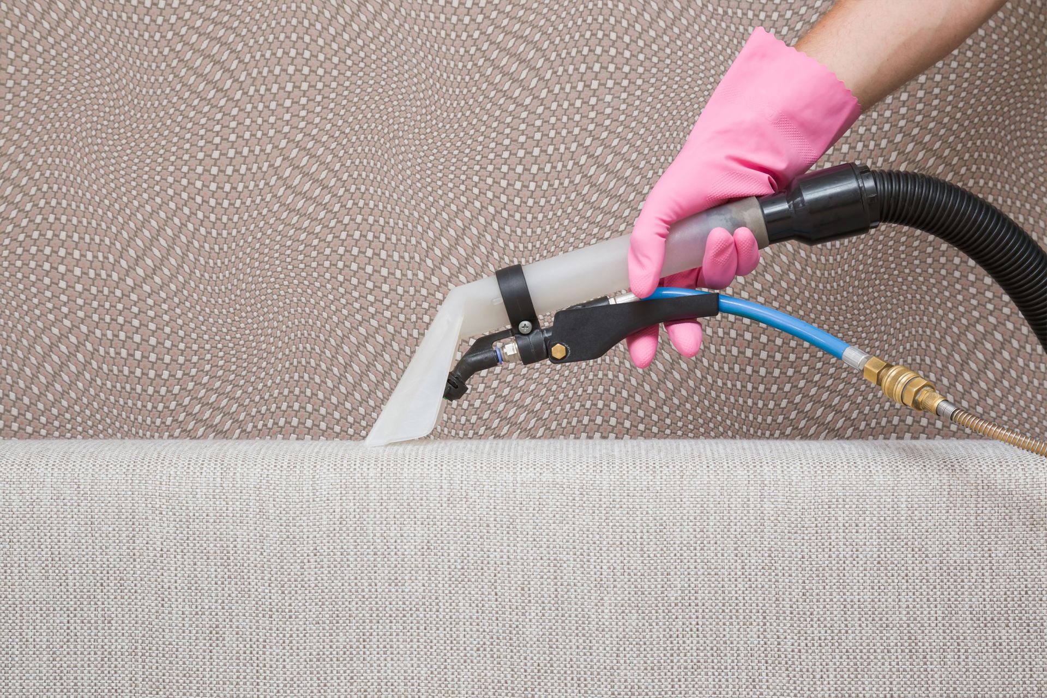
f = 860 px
The distance separating the black plastic clamp at <522, 314> and the small brass valve fitting at <903, 385> is roughly 25 centimeters.
The depth of the clear plastic nozzle head at <547, 298> is 60 centimeters.
The camera sees the black plastic clamp at <522, 314> at a depth of 59 centimeters.
Seen from the camera, the pink rubber glove at <736, 164> lies at a depth of 62 centimeters.
The pink rubber glove at <736, 164> lies at a distance from the clear plastic nozzle head at <547, 298> of about 17 centimeters.
The real-world distance between the blue hose at <764, 318> and the point at <775, 83> is approximately 19 centimeters.
The photo places the small brass valve fitting at <903, 385> at a depth of 52 centimeters.
